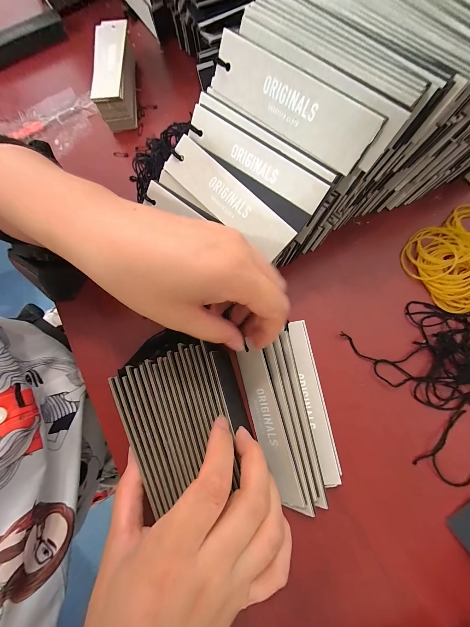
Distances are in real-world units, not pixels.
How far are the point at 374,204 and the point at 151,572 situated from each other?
1.035ft

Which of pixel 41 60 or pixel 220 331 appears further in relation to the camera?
pixel 41 60

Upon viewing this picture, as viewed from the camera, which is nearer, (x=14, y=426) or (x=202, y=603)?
(x=202, y=603)

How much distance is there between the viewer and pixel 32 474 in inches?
6.94

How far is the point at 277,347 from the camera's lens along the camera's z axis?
0.606 ft

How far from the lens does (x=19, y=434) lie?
0.17 meters

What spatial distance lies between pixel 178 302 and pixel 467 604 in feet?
0.90

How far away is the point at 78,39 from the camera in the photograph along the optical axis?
1.067 ft

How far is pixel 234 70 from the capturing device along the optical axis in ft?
0.54

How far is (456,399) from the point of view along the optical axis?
0.19 meters

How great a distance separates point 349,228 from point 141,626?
0.31 metres

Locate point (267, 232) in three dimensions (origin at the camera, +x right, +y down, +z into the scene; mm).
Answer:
(25, -63, 177)

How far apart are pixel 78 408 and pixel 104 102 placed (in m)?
0.34

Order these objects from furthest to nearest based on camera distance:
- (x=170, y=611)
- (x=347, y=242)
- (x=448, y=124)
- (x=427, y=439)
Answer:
(x=347, y=242) > (x=427, y=439) > (x=448, y=124) > (x=170, y=611)

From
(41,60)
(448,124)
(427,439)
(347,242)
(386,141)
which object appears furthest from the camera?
(41,60)

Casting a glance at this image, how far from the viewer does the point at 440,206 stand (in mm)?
233

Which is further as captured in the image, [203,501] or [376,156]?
[376,156]

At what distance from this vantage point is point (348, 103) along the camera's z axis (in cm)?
13.5

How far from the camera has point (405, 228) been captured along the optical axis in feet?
0.75

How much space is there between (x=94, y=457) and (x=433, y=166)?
1.492ft

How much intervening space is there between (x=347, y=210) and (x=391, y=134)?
0.07 meters

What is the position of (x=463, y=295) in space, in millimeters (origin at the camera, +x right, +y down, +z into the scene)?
(203, -16, 202)

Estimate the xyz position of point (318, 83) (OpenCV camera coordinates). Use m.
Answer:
(0.051, -0.140, 0.138)
